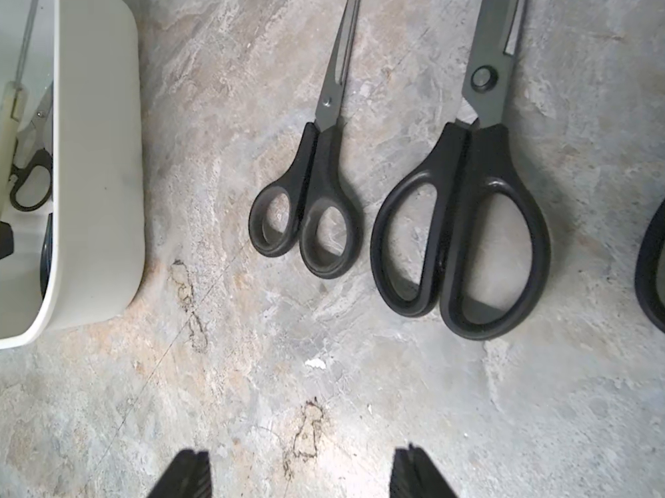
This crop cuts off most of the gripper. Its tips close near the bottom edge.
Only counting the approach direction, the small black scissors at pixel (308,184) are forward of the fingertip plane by 136 mm.
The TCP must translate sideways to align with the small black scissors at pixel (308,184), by 7 mm right.
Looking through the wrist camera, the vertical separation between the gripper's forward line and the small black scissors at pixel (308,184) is 5 mm up.
